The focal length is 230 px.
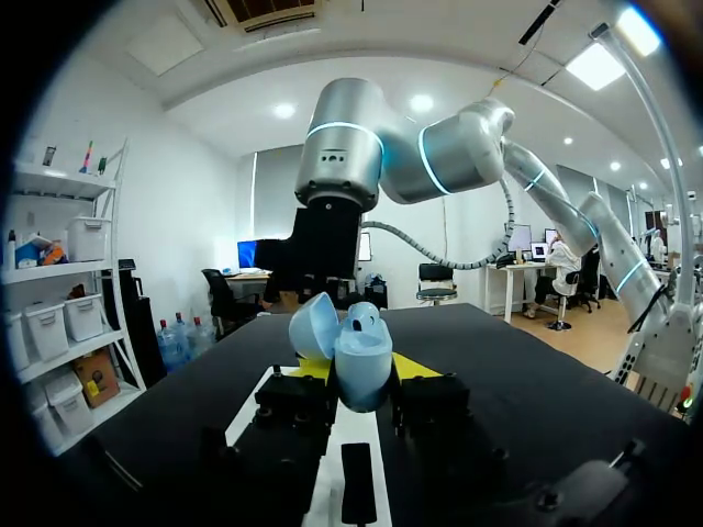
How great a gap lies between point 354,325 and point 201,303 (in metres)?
2.788

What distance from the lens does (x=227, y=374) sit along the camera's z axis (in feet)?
0.991

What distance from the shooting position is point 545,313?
227.0 cm

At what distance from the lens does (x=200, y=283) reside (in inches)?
85.32

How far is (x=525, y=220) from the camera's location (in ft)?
8.434

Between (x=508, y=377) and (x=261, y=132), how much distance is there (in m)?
3.128

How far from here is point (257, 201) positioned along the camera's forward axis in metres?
2.938

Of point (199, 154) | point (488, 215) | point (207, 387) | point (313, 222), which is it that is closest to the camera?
point (313, 222)

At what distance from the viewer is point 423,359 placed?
35.8 cm

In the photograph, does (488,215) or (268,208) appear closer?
(488,215)

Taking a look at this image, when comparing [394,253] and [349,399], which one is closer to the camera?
[349,399]

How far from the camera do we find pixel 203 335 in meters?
1.486

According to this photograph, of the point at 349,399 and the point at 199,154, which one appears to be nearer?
the point at 349,399

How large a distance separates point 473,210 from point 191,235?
337.0 centimetres

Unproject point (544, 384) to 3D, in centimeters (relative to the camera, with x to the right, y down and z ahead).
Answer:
(24.3, 15.6, 20.8)

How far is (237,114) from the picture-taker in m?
1.808

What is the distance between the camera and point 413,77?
1.547 m

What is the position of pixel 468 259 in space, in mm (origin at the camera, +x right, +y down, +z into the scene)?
(1325, -105, 2685)

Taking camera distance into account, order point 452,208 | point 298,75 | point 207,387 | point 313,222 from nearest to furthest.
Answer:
point 313,222
point 207,387
point 298,75
point 452,208

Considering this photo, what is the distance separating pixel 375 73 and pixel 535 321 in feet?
10.132

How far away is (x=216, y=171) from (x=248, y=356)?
300.7 centimetres

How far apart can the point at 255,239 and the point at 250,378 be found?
3021mm

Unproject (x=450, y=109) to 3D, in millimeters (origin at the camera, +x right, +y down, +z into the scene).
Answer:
(999, -1797, 2026)
